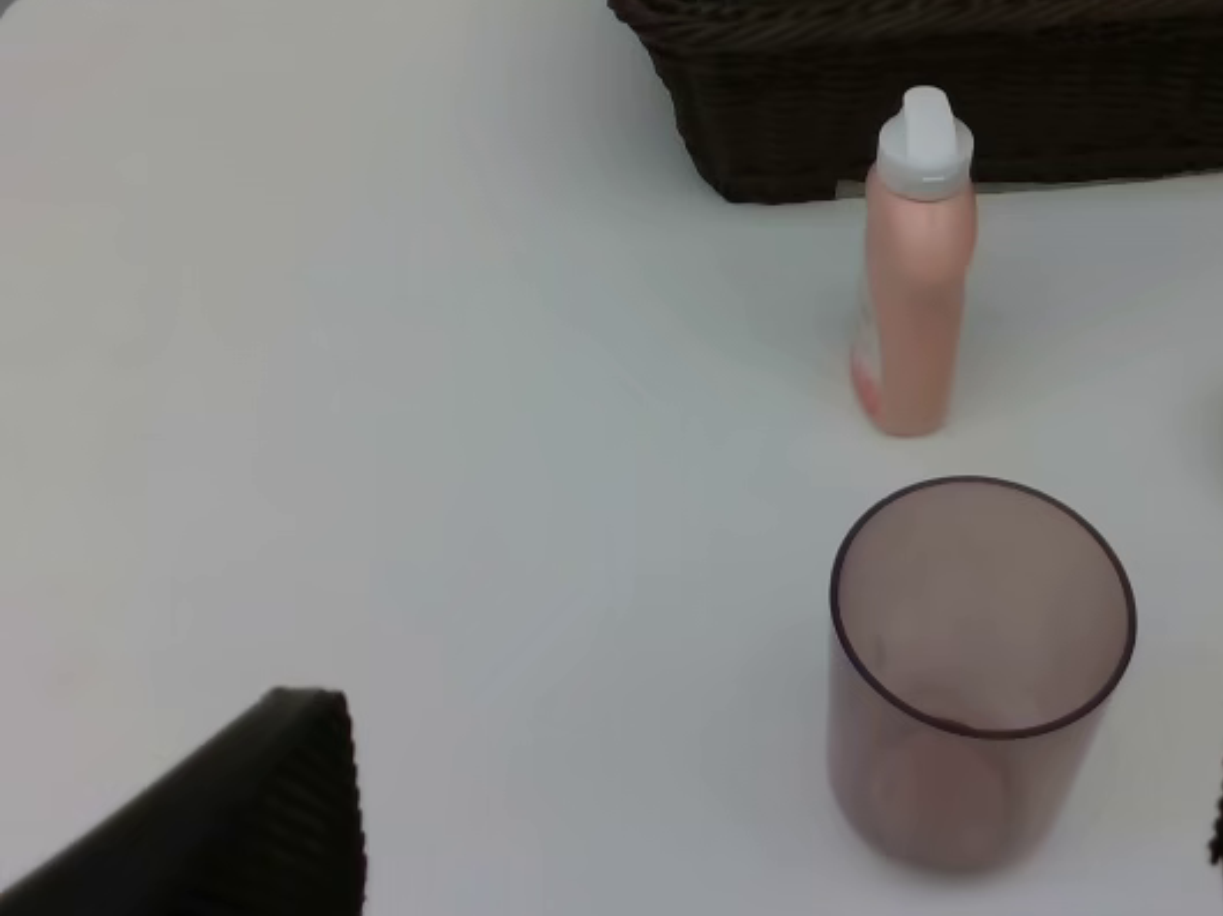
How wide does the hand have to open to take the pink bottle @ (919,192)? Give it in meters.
0.031 m

